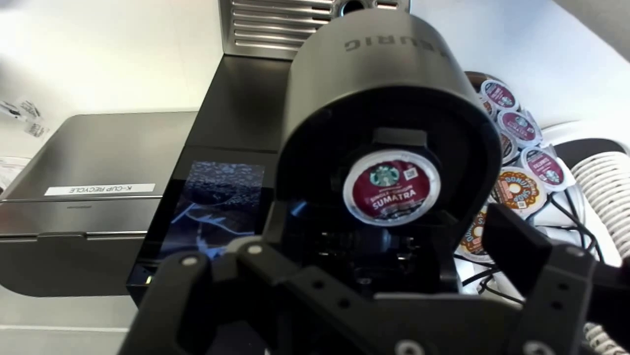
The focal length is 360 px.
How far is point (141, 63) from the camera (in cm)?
45.9
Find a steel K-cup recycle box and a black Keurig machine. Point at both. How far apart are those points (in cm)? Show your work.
Steel K-cup recycle box: pixel (93, 163), depth ≈ 43.0 cm
Black Keurig machine: pixel (374, 63), depth ≈ 17.0 cm
Offset across the image ≈ 29.6 cm
Depth offset = 43.0 − 17.0 = 26.0 cm
Total distance = √(offset across the image² + depth offset²) = √(29.6² + 26.0²) = 39.4 cm
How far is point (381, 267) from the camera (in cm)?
23.0
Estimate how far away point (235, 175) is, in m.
0.275
